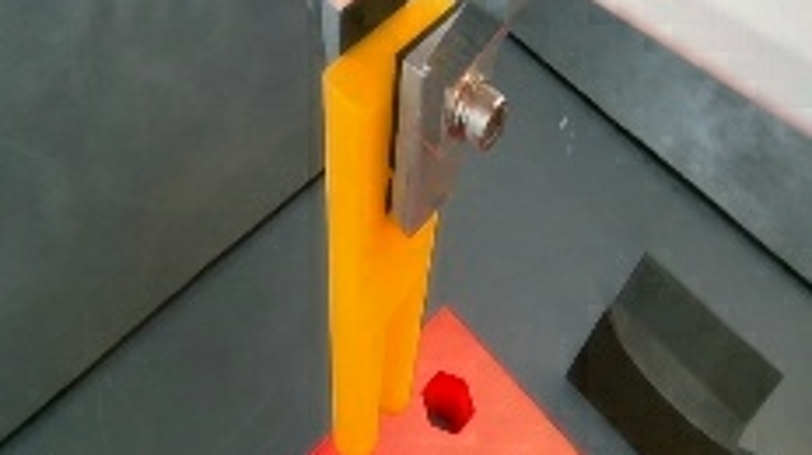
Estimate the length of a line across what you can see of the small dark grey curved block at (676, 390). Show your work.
Actual size ~ 11.0 cm
Endpoints: (627, 440), (733, 333)
Size in the image = sqrt((733 - 627)**2 + (440 - 333)**2) = 151 px
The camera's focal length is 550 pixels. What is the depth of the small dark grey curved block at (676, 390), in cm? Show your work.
Distance from the camera = focal length * actual size / size in the image = 550 * 11.0 / 151 = 40.1 cm
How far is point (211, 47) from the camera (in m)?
0.441
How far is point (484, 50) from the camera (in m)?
0.111
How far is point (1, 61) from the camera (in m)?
0.363
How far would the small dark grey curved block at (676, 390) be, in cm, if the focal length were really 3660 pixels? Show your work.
Distance from the camera = focal length * actual size / size in the image = 3660 * 11.0 / 151 = 266.6 cm
